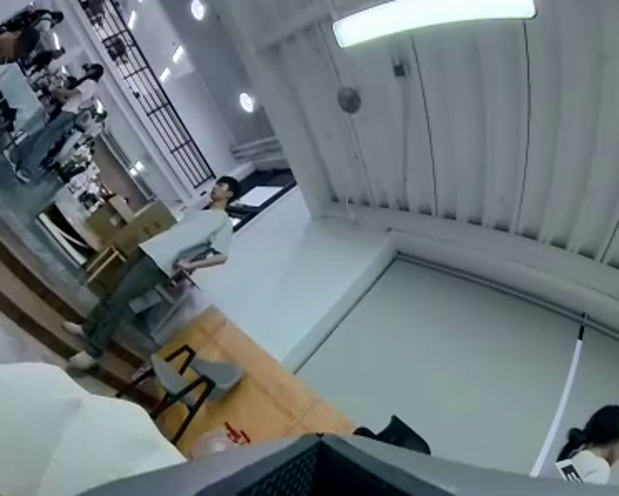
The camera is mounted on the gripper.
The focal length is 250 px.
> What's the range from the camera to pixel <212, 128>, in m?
6.995 m
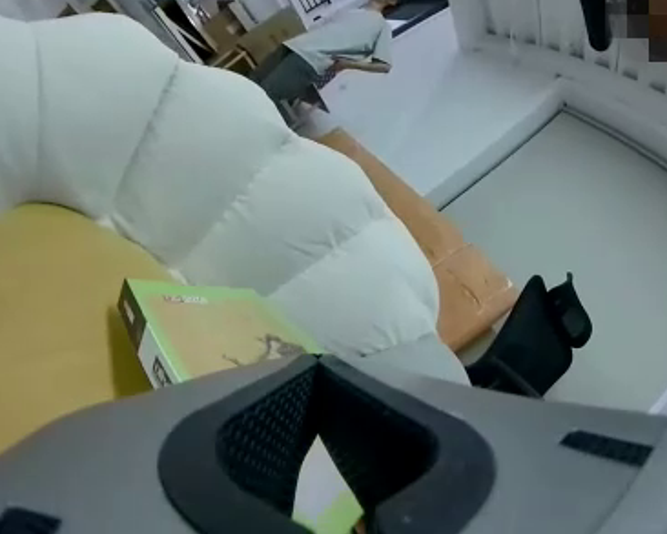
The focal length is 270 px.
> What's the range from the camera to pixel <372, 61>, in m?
1.255 m
